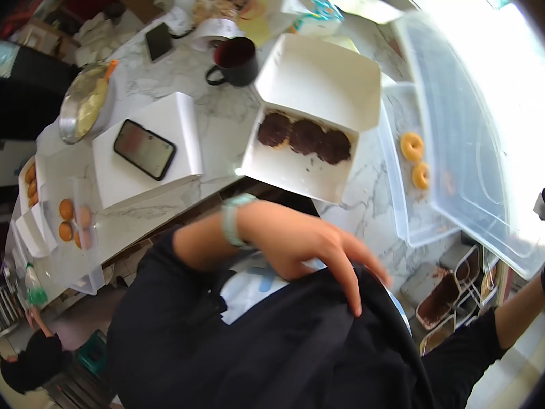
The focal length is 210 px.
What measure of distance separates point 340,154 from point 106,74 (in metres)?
0.566

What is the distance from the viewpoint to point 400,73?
394 mm

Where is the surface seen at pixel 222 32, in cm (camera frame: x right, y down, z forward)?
(-10.8, -39.0, 34.6)

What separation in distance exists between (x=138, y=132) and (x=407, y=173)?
0.598 m

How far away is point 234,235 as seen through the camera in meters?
0.213

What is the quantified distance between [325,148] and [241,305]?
12.22 inches

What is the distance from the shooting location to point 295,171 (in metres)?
0.402

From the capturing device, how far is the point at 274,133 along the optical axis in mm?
383

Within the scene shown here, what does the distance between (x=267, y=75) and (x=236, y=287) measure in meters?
0.336

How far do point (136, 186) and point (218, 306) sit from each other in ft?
1.069

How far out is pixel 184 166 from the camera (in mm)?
375

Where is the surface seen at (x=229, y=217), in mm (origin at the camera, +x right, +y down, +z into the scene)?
(-44, 13, 215)

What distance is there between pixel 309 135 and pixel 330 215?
0.565 feet

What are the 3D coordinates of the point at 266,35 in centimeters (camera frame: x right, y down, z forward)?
(-1.0, -42.6, 40.3)

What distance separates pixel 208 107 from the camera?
0.418 metres

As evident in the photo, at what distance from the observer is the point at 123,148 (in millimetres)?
359

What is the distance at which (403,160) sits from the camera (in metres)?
0.406

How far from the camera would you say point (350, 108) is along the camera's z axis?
0.349m
